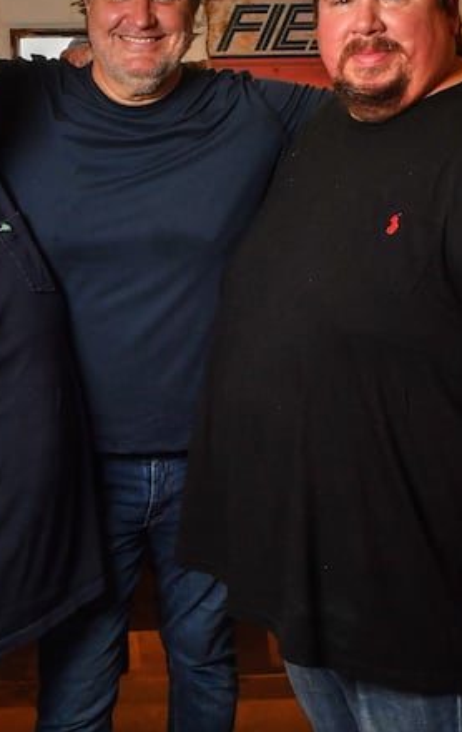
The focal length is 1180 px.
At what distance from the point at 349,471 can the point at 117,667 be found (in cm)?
67

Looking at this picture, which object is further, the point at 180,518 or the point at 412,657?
the point at 180,518

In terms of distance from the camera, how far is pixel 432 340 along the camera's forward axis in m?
1.44

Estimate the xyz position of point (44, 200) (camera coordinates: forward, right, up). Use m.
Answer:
(1.84, -0.29, 0.26)

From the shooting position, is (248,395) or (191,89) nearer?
(248,395)

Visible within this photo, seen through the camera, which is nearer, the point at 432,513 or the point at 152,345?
the point at 432,513

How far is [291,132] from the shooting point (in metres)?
1.97

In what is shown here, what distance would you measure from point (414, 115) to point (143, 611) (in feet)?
5.11

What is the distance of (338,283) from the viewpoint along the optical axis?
150 centimetres

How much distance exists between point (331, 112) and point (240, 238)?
26 centimetres

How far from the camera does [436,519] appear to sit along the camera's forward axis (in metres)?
1.48

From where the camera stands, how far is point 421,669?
4.97ft

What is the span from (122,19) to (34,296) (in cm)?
52

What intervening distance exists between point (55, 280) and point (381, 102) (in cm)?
60

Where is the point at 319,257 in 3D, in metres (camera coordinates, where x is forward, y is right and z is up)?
(1.54, 0.12, 0.14)

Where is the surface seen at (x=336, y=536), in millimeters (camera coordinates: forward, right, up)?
(1525, 133, -216)

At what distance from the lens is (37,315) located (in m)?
1.66

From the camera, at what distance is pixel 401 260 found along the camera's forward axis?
1.45 meters

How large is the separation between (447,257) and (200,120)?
0.64m

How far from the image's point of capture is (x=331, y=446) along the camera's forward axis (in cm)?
151

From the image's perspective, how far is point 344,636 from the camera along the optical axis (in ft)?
5.08
